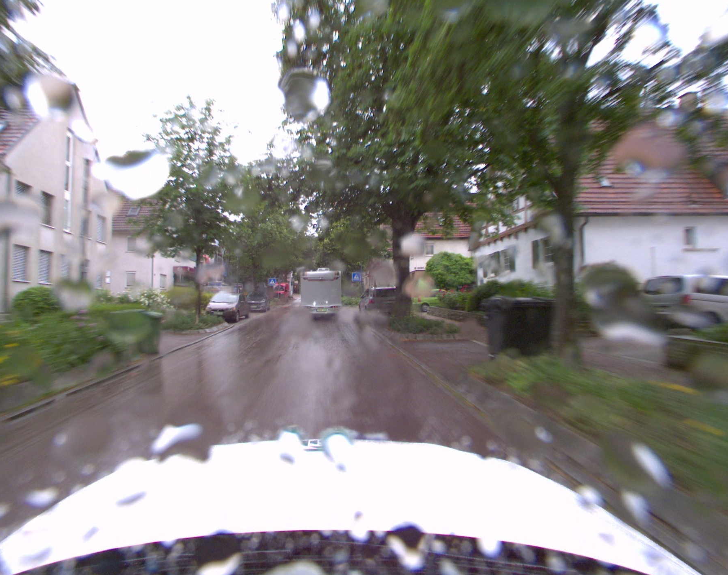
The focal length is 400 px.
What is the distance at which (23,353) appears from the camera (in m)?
5.60

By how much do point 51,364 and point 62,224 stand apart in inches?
652

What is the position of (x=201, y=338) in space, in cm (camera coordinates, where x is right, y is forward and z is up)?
(-560, 1288, -172)

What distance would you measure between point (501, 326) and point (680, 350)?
10.2 ft

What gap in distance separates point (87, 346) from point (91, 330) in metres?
1.14

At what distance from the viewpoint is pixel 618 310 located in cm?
1378

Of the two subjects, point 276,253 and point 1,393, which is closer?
point 1,393

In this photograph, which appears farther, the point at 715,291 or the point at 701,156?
the point at 715,291

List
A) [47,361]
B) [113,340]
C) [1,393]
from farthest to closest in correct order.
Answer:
[113,340] > [47,361] > [1,393]

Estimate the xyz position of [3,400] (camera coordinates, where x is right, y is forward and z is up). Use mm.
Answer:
(-4824, 4672, -1492)

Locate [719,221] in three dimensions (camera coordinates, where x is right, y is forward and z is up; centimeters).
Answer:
(1384, 1776, 260)

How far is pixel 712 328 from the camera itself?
7986 mm

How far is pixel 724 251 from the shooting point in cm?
1775

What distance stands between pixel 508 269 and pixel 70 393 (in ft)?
68.8

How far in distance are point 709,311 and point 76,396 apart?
16.8 m

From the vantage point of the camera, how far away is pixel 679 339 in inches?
315

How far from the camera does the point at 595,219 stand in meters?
17.2

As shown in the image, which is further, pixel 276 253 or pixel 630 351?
pixel 276 253

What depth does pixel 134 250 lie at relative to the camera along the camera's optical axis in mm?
27983

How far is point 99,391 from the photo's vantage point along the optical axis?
7.18m

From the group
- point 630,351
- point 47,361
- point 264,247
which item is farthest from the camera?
point 264,247

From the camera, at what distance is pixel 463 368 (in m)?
6.99

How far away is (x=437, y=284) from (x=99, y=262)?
22.4m
